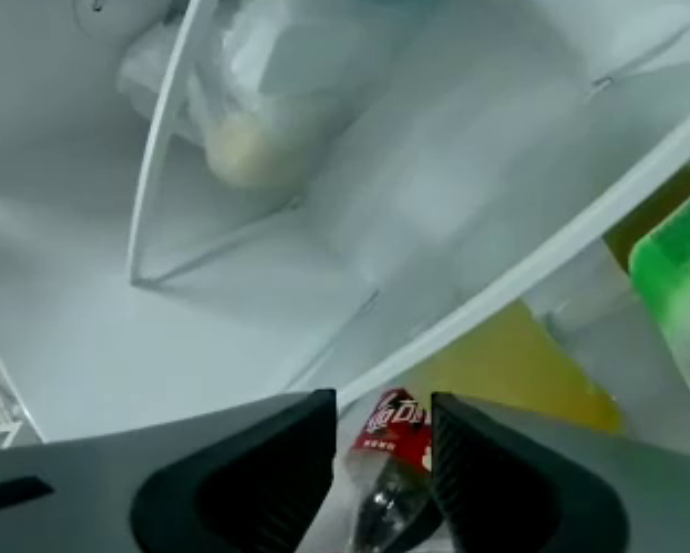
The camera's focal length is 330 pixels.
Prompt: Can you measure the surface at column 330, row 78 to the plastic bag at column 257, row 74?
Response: Around 96 mm

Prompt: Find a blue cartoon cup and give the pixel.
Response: No blue cartoon cup in view

